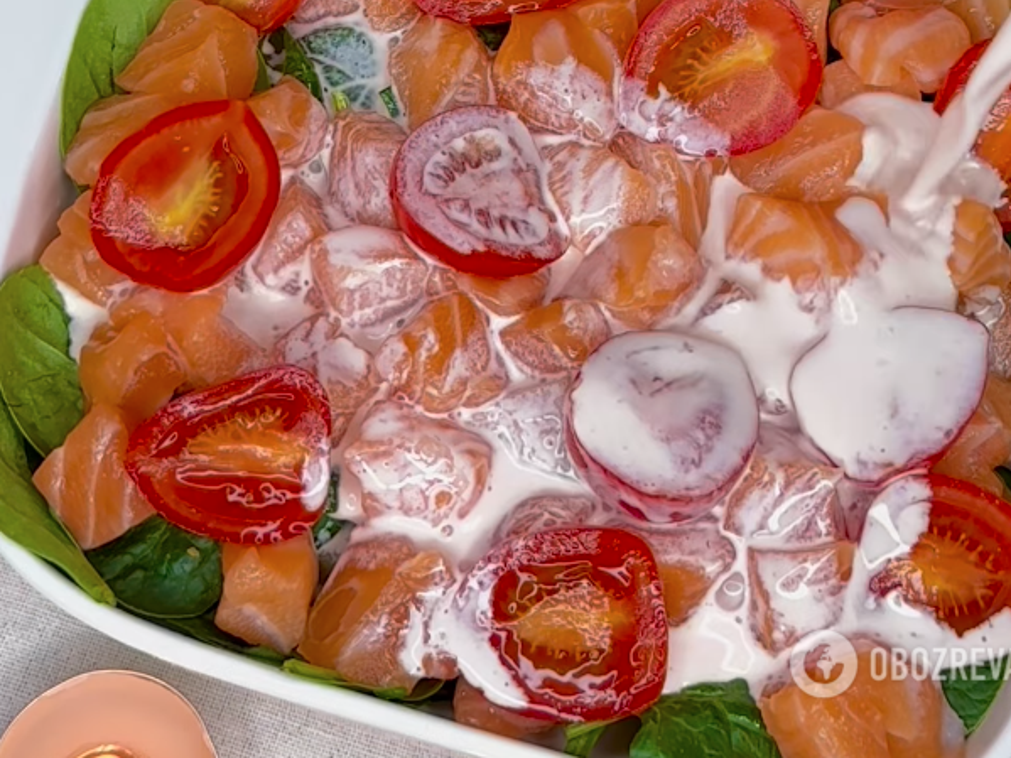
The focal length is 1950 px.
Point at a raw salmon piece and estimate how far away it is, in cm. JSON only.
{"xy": [378, 615], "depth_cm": 34.6}
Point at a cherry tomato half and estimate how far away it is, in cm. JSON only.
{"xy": [576, 622], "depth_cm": 33.7}
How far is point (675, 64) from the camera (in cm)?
37.8
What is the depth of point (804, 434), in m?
0.364
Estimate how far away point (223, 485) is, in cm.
34.4
